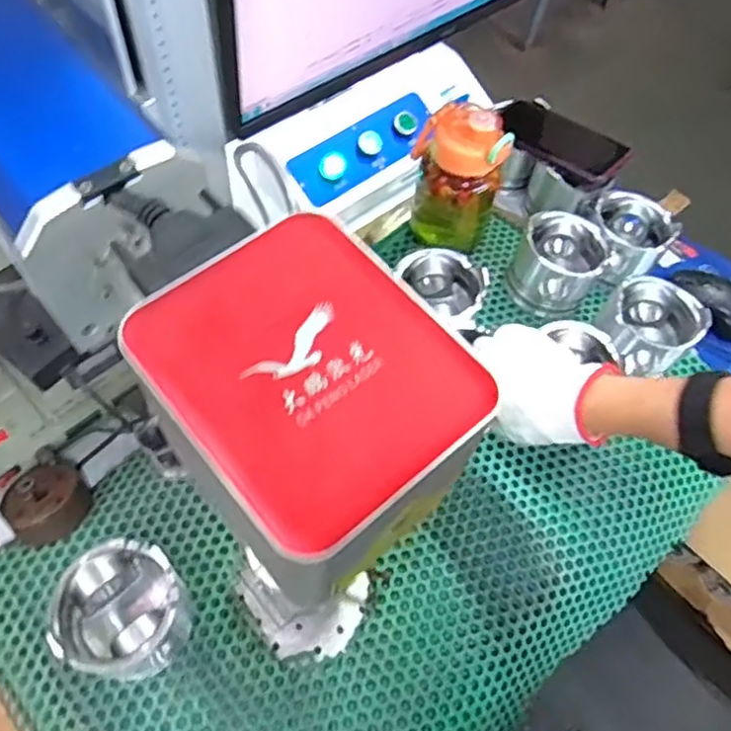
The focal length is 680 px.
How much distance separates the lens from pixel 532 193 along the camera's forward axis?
829 mm

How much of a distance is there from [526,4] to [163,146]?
2.262 m

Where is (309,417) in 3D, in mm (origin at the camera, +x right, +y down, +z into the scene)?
(-20, 18, 241)

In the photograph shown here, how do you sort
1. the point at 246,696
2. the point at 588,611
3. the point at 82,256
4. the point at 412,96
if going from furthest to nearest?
1. the point at 412,96
2. the point at 588,611
3. the point at 246,696
4. the point at 82,256

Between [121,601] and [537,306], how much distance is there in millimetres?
512

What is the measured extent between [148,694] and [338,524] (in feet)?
1.383

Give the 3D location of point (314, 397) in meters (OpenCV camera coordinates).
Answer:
(-0.018, 0.011, 0.244)

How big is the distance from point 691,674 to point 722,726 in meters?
0.091

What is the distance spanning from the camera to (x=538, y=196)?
0.825 metres

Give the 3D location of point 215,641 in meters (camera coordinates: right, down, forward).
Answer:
(-0.125, 0.230, 0.574)

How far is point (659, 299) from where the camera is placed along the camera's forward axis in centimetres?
71.8

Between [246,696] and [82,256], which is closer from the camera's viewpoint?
[82,256]

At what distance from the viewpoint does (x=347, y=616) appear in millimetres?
602

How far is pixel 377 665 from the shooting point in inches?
22.67

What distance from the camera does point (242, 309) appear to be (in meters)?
0.257

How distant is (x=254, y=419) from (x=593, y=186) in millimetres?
674

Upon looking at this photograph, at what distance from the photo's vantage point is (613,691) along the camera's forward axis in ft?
4.058

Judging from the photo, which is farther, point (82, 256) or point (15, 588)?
point (15, 588)

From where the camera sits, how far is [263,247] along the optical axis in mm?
268

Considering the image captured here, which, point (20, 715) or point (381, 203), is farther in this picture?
point (381, 203)

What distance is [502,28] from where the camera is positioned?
88.53 inches

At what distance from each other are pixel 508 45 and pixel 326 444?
2.402m

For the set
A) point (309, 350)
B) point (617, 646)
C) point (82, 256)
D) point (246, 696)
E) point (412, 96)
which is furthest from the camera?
point (617, 646)
